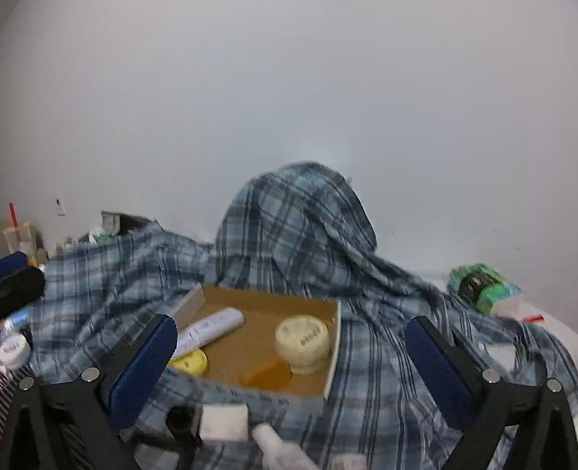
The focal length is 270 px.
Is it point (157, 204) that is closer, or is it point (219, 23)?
point (219, 23)

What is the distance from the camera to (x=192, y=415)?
0.210 metres

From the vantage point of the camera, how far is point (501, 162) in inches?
16.45

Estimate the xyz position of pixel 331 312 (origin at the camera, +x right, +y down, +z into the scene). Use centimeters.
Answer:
(6.5, 12.0, 40.4)

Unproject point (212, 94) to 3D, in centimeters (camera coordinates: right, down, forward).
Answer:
(-16.6, -30.7, 52.1)

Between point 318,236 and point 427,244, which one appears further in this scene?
point 427,244

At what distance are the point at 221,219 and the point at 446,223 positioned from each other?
0.501 m

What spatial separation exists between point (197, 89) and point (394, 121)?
42.6 centimetres

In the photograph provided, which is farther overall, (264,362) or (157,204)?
(157,204)

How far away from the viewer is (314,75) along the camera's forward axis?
1.516 ft

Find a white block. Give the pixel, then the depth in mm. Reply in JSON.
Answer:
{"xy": [223, 422], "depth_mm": 221}

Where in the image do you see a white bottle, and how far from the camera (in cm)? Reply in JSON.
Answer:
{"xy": [292, 466], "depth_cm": 15.9}

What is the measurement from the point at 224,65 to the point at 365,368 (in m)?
0.617

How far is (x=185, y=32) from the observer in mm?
476

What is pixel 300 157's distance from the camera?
0.528 metres

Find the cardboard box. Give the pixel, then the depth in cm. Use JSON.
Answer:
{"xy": [332, 367], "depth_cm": 27.2}

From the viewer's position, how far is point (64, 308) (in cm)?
34.3

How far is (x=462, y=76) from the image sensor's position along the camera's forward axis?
383 millimetres

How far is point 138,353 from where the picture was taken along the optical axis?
0.073 m

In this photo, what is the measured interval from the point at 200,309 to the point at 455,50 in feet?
2.274
